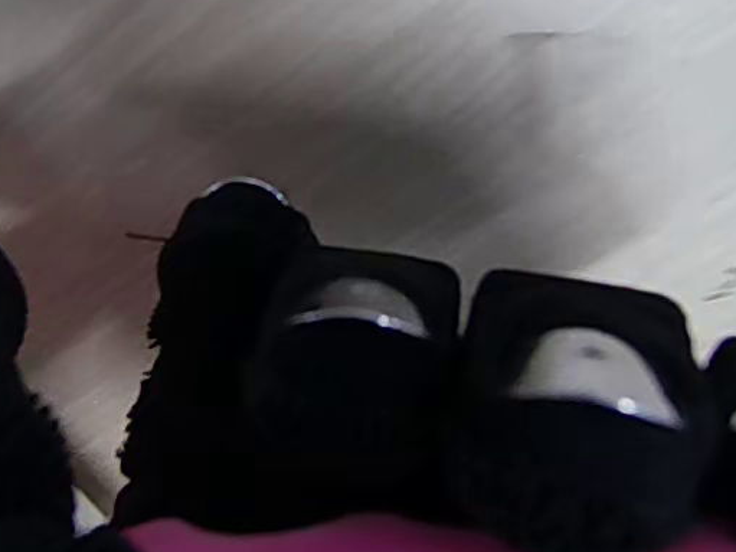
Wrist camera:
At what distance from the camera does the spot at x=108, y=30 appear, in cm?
around 12.3 cm
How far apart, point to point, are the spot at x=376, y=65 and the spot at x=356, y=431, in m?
around 0.073 m
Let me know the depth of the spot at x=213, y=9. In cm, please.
around 12.2 cm
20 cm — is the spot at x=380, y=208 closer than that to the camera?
yes
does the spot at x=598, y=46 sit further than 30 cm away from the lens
no
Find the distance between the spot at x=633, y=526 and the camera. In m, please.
around 0.064 m
